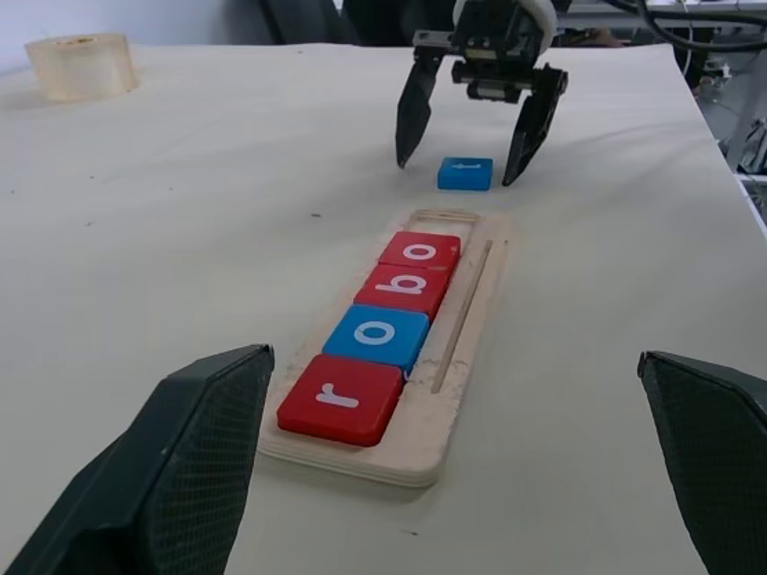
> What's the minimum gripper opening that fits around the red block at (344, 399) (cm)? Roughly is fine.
4 cm
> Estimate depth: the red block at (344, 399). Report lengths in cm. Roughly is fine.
18 cm
